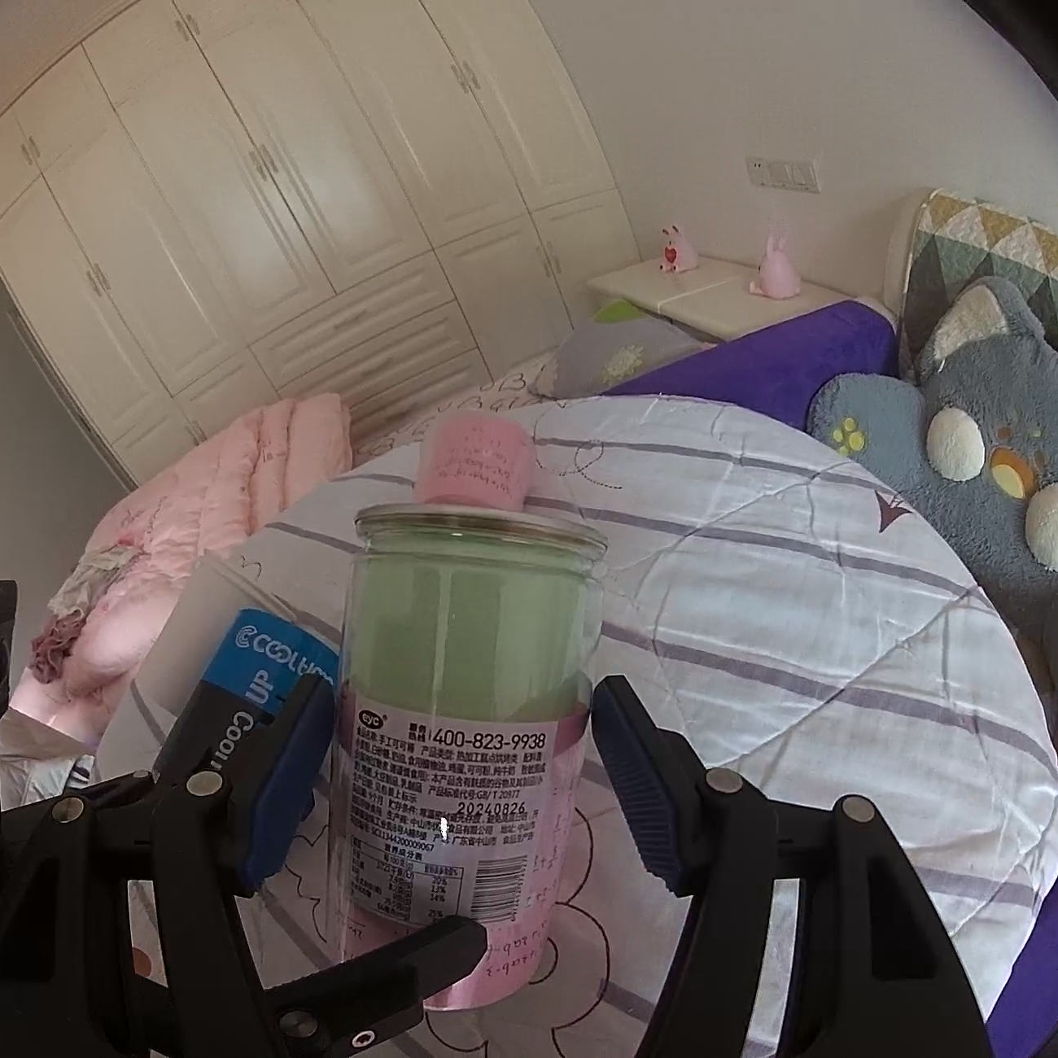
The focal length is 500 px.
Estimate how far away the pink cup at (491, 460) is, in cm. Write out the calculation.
Real span ~ 6.1 cm
Edge pixels: (421, 454), (532, 464)
Span in pixels = sqrt((532 - 421)**2 + (464 - 454)**2) = 111 px
Depth = focal length * real span / span in pixels = 500 * 6.1 / 111 = 27.5 cm
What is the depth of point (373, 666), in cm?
10.3
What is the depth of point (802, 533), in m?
0.193
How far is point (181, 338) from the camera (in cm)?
158.2
